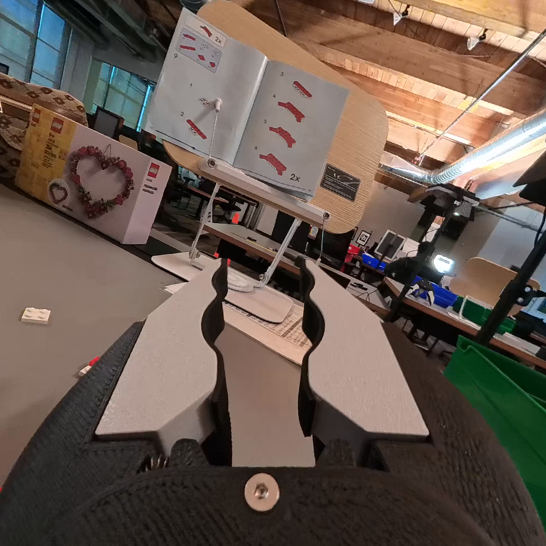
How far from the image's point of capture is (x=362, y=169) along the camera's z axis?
1.694 ft

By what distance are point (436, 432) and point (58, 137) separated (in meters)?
0.606

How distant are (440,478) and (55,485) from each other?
0.236 ft

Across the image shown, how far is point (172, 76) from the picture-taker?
0.398m

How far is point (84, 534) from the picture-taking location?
0.042 m

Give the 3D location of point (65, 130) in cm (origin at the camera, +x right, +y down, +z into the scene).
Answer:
(-32.5, -22.2, 46.5)

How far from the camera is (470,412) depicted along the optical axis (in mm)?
67

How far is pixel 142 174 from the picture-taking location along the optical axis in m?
0.443

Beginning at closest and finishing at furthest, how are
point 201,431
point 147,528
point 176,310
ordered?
point 147,528 < point 201,431 < point 176,310

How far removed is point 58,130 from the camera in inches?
18.42

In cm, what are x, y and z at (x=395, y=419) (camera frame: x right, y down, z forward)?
(2.7, 3.3, 6.5)

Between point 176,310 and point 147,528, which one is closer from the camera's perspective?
point 147,528

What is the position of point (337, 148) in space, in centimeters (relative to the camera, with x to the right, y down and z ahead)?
(10.4, -20.1, 49.9)

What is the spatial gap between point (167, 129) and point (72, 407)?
0.410m

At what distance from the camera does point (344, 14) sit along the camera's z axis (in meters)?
3.979

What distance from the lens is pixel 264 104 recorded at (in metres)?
0.435

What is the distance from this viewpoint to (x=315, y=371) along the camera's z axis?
0.076m

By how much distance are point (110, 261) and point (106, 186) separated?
14.5cm

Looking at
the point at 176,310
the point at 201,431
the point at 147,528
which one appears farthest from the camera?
the point at 176,310

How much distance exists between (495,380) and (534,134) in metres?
4.257

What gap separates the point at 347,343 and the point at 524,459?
207 mm
